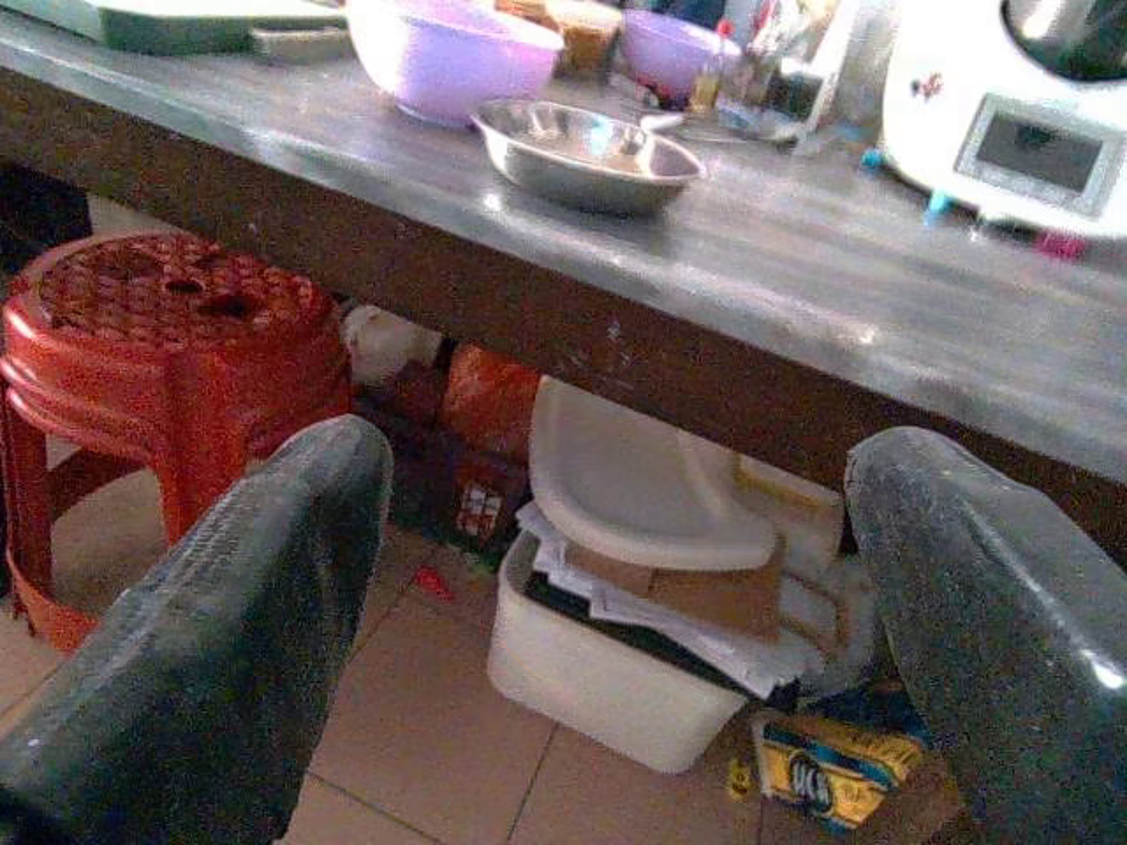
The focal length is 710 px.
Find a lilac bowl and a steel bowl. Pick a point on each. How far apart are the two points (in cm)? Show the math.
Lilac bowl: at (444, 57), depth ≈ 42.6 cm
Steel bowl: at (573, 139), depth ≈ 45.8 cm
Gap in the image plane ≈ 8.6 cm
Depth gap = 45.8 - 42.6 = 3.2 cm
Straight-line distance = √(gap in the image plane² + depth gap²) = √(8.6² + 3.2²) = 9.2 cm
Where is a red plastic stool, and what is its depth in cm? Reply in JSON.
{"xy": [169, 352], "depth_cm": 61.8}
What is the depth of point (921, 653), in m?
0.082
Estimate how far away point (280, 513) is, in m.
0.071
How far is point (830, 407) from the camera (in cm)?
35.0
